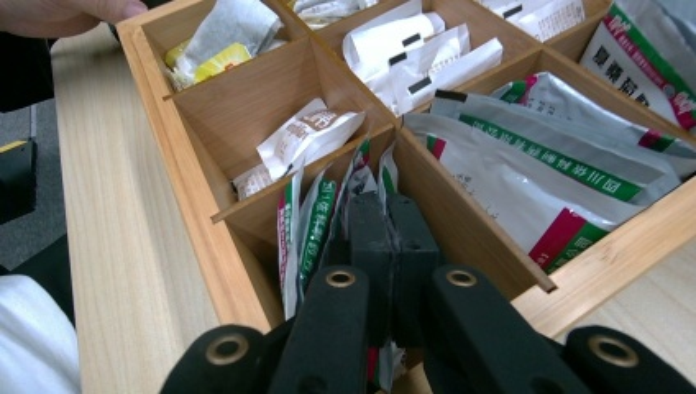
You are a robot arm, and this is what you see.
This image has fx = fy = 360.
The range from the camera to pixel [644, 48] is 127 mm.
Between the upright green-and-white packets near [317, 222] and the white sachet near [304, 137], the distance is 62 mm.
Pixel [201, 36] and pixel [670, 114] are 209 mm apart.
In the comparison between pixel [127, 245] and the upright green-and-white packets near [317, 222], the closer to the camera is the upright green-and-white packets near [317, 222].
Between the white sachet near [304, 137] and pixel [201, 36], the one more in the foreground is the white sachet near [304, 137].
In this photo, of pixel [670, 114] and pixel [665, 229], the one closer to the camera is pixel [665, 229].
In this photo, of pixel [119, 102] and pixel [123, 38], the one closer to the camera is pixel [123, 38].
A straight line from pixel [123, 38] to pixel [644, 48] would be 229 mm long.
